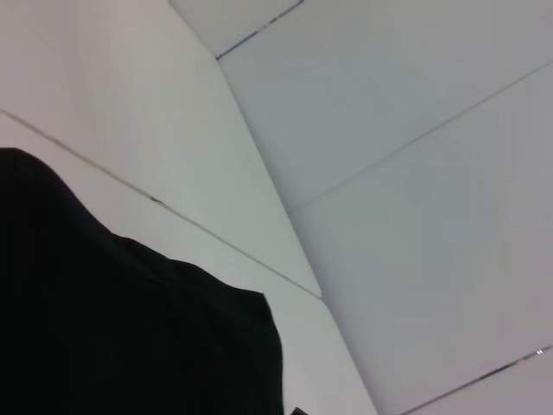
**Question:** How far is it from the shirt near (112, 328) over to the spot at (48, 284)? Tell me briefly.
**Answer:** Just about 4.7 centimeters.

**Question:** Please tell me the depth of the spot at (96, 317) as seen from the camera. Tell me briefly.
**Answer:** The spot at (96, 317) sits about 28.6 centimeters away.

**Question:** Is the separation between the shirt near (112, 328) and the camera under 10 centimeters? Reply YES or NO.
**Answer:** NO

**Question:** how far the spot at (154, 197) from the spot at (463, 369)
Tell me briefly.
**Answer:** It comes to 53.2 centimeters.

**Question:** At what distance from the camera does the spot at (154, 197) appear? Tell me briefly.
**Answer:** Its depth is about 44.9 centimeters.

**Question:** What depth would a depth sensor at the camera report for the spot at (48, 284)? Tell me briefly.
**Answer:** 26.4 centimeters, roughly.

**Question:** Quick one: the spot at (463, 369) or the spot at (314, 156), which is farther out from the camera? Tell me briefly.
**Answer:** The spot at (314, 156) is the more distant one.

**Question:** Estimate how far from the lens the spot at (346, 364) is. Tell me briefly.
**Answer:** Depth: 75.6 centimeters.

